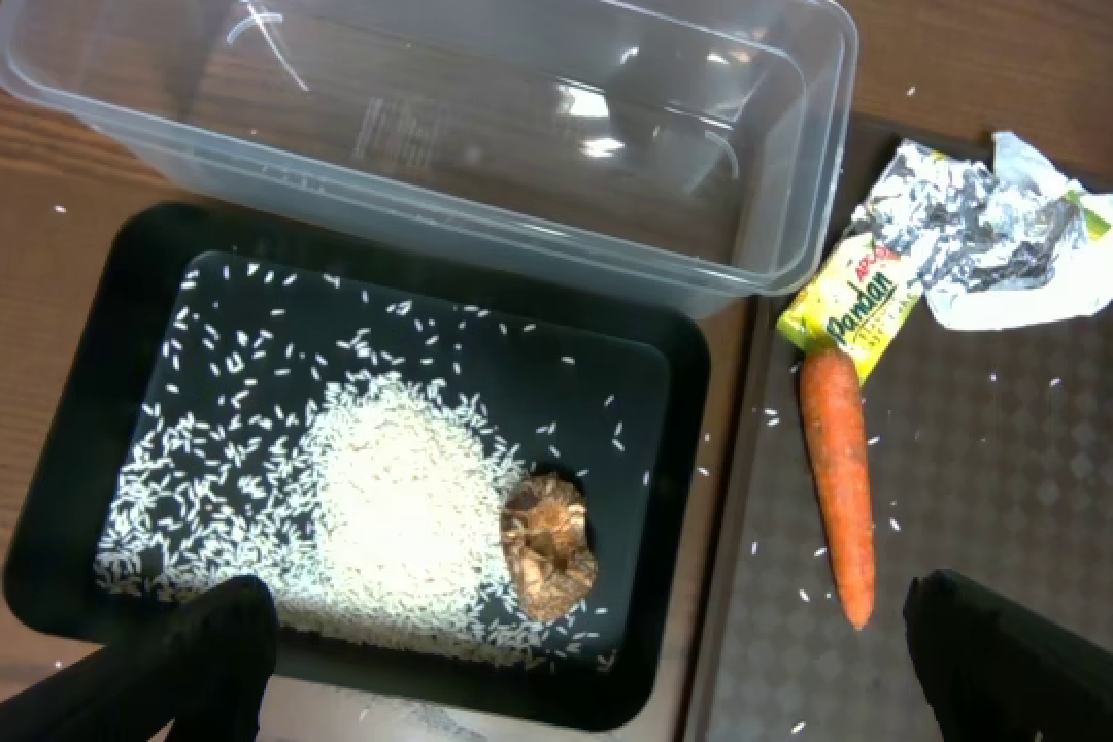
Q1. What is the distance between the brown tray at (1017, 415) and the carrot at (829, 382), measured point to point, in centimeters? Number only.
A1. 12.1

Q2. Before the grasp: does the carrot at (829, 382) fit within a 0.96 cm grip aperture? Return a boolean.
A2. False

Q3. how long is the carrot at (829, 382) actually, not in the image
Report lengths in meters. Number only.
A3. 0.134

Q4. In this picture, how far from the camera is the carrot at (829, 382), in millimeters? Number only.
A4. 321

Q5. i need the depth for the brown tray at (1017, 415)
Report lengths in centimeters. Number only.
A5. 35.6

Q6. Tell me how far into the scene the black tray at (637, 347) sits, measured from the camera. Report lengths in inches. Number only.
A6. 13.5

